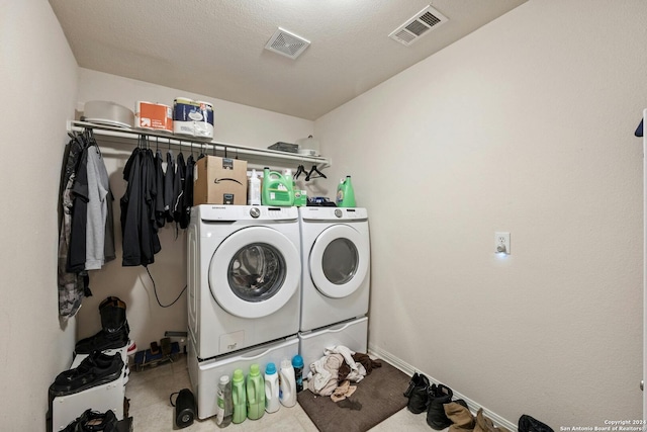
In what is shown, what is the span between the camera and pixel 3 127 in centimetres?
90

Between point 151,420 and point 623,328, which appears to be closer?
point 623,328

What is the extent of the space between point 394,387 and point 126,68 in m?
3.08

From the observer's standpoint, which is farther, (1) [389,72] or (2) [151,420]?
(1) [389,72]

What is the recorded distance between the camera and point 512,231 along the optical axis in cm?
137

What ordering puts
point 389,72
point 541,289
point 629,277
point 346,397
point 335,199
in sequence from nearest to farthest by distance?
point 629,277
point 541,289
point 346,397
point 389,72
point 335,199

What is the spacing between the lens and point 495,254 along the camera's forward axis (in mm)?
1438

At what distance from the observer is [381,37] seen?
1593 mm

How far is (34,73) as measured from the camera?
115 cm

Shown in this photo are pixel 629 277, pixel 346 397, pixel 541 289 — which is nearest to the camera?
pixel 629 277

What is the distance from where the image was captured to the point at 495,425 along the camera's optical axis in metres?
1.42

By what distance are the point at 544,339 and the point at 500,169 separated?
35.6 inches

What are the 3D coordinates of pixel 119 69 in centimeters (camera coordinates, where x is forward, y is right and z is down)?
(193, -157, -113)

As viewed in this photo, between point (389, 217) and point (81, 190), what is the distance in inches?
80.9

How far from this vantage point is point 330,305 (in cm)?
191

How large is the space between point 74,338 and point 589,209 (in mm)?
3194

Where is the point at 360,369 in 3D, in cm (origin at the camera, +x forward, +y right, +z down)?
(188, 28, 115)

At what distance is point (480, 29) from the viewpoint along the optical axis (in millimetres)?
1502

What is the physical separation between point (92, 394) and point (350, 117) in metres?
2.69

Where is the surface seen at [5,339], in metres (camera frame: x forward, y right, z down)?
(0.93, -1.17, 0.46)

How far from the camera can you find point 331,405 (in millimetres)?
1593

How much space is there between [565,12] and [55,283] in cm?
300

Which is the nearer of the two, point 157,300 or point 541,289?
point 541,289
